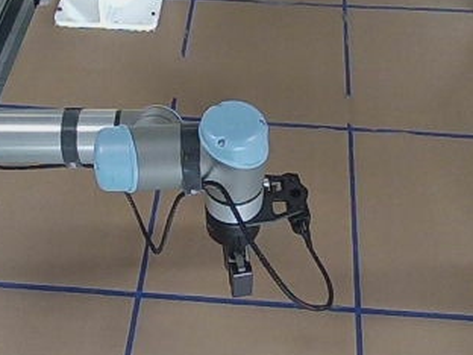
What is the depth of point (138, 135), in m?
0.619
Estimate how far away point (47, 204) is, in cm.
113.2
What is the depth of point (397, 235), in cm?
109.1
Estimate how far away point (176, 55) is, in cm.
136.0
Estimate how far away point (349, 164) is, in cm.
118.4
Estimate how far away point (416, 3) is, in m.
1.471
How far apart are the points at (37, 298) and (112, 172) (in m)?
0.535
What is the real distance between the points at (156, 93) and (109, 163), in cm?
70.6
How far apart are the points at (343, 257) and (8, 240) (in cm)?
64.7
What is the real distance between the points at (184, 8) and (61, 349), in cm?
87.3
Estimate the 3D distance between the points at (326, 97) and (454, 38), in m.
0.388
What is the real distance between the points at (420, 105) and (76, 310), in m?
0.848
